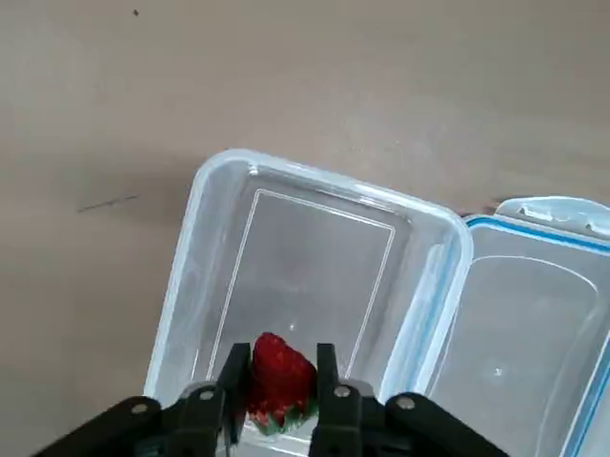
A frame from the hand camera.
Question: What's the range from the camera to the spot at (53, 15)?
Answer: 8.3 inches

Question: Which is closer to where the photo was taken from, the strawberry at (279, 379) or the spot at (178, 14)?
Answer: the strawberry at (279, 379)

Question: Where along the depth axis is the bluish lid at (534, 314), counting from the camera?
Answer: 9.2 inches

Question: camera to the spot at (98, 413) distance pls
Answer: 9.9 inches

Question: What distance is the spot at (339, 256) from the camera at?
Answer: 9.1 inches

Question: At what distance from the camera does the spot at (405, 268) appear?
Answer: 9.1 inches

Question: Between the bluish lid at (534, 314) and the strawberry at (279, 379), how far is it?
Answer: 7.2 inches

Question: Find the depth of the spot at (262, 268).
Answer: 9.2 inches

